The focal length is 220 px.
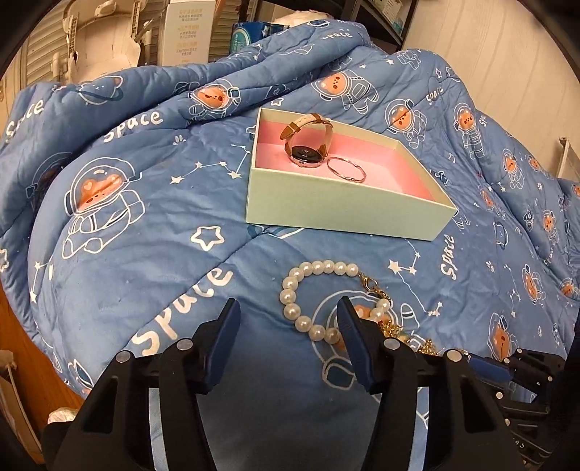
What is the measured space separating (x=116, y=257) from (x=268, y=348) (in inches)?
4.35

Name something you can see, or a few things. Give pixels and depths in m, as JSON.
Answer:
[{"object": "limp pearl keychain", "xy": [319, 300], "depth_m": 0.136}]

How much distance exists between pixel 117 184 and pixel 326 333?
19.8 cm

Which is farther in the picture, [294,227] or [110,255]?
[294,227]

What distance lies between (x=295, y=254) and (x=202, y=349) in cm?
9.9

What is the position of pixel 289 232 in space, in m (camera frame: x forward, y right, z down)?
(0.170, 0.000, -0.009)

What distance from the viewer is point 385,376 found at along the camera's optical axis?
0.200 feet

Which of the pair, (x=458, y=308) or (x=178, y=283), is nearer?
(x=178, y=283)

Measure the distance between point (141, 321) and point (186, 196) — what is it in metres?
0.103

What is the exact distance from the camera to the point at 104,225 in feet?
0.393

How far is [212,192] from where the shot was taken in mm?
174

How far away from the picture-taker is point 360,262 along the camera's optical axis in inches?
6.52

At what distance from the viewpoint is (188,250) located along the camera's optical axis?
0.438 ft

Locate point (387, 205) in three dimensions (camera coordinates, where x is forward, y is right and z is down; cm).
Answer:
(16.3, 7.8, -3.0)

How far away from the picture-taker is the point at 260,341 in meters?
0.110

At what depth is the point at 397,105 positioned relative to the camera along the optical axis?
1.019 ft

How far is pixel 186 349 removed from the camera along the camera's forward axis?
0.069 m

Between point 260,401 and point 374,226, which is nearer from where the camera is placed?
point 260,401
